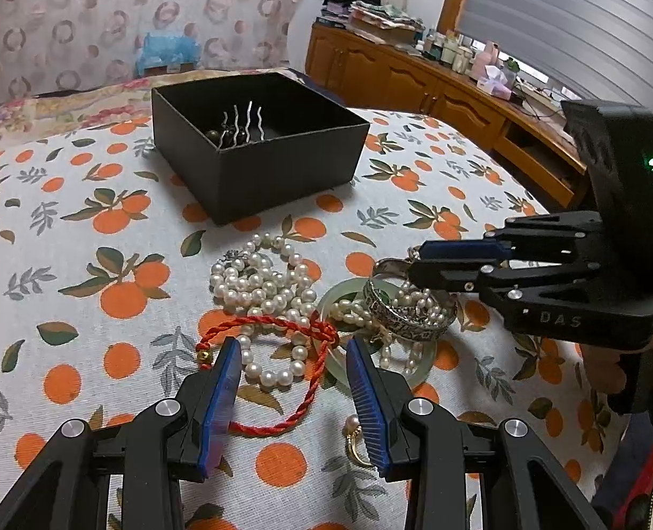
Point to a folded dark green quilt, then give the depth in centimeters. No folded dark green quilt in this image.
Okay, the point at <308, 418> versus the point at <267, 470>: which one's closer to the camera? point at <267, 470>
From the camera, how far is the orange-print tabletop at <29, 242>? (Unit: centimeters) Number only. 15.0
